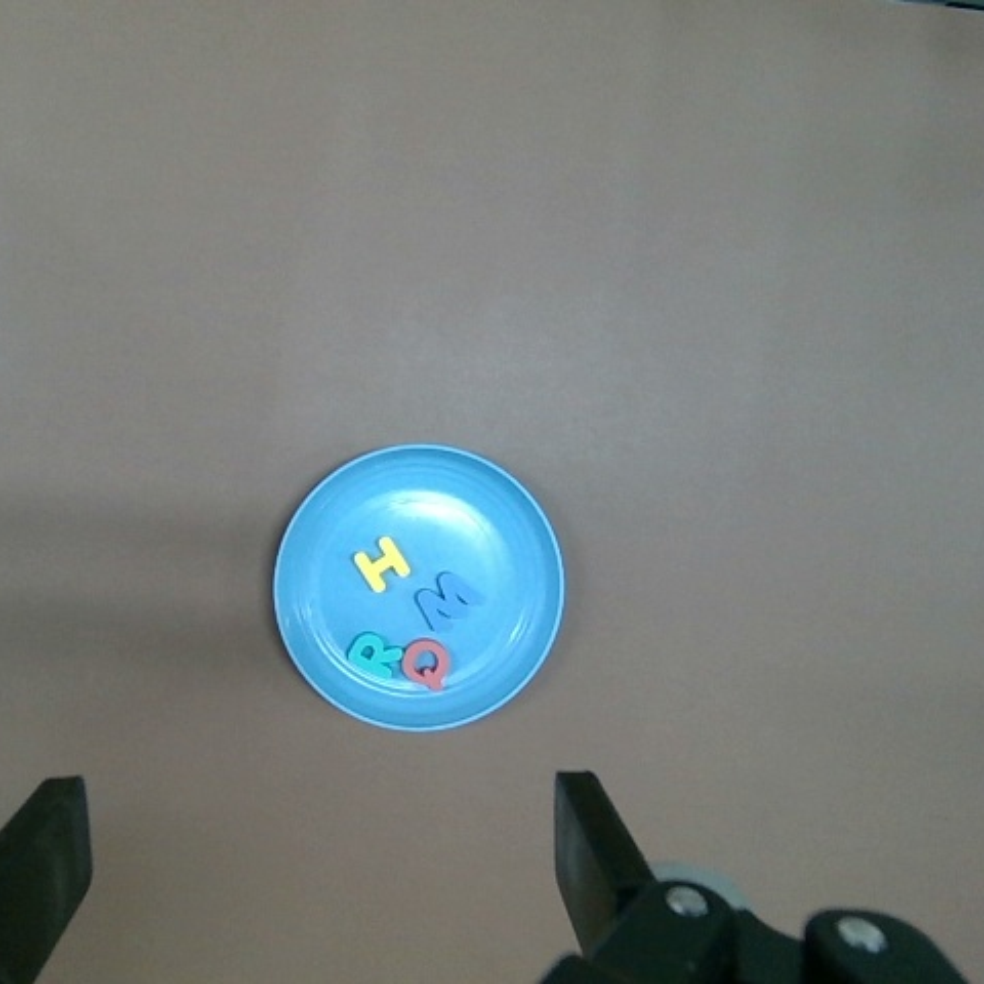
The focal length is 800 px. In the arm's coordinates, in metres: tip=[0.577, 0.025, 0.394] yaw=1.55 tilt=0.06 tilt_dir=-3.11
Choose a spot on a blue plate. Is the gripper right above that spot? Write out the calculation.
Blue plate: at (419, 564)
Going straight down, the gripper lands at: (357, 552)
Offset right in the image ≈ 0.043 m
Offset up in the image ≈ -0.010 m
Image right, in the arm's axes = (cos(yaw), sin(yaw)) = (cos(1.55), sin(1.55)) = (0.021, 1.000)
Image up, in the arm's axes = (-sin(yaw), cos(yaw)) = (-1.000, 0.021)
Move = offset right × image right + offset up × image up = 0.043 × (0.021, 1.000) + (-0.010) × (-1.000, 0.021) = (0.011, 0.043) m
Goal = tip + move = (0.577, 0.025) + (0.011, 0.043) = (0.588, 0.068) m
Length of the move = √(0.011² + 0.043²) = 0.044 m
Lined up (within 0.02 m)? 0.044 ≥ 0.02, so no
